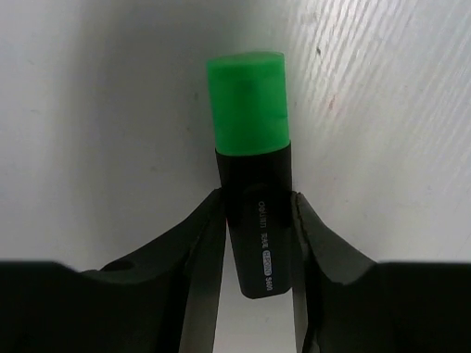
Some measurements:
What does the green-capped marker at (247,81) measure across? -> ~1.0 in.
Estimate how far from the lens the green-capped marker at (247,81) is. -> ~4.6 in.
